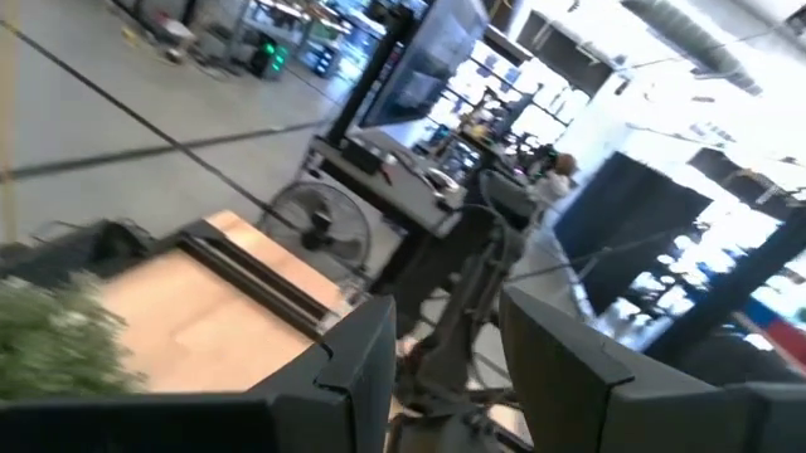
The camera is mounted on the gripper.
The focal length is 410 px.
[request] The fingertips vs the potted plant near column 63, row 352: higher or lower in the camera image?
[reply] higher
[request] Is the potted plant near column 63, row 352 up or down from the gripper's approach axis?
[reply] down
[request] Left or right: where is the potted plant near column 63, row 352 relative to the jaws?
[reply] left
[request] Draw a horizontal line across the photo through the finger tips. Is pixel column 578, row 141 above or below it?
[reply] above
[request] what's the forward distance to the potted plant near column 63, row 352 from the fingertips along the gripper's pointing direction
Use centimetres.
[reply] 12.5
